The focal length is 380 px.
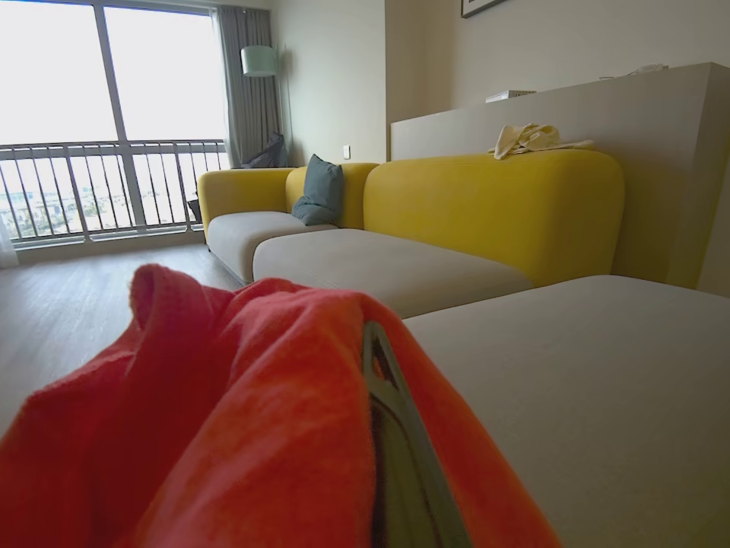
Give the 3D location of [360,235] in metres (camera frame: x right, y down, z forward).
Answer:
(-0.017, -0.149, 1.470)

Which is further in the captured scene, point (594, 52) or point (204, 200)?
point (204, 200)

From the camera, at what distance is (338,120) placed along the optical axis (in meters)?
2.443

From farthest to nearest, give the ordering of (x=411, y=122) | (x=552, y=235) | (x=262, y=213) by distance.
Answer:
1. (x=262, y=213)
2. (x=411, y=122)
3. (x=552, y=235)

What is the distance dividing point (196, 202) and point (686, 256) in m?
2.928

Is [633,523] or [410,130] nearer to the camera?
[633,523]

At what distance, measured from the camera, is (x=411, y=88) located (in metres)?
2.054

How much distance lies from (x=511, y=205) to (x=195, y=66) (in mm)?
3111

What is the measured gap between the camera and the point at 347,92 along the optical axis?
90.33 inches

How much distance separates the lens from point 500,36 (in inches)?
64.26

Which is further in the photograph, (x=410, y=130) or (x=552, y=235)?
(x=410, y=130)

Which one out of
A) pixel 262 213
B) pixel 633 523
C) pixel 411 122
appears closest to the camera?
pixel 633 523

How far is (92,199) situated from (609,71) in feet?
11.404

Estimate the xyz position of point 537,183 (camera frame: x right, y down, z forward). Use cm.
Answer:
(46.8, -24.4, 103.5)

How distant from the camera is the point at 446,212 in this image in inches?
52.74

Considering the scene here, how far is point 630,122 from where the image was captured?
103.4cm

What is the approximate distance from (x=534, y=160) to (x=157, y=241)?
2.995m

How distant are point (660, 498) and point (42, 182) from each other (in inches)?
149.24

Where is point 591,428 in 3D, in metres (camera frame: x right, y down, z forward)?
(0.242, 0.166, 0.409)

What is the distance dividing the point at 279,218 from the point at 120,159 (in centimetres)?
188.6

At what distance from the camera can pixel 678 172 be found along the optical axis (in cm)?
95.8

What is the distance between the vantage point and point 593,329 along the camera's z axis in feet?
2.096

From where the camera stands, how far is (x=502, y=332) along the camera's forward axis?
0.632 m
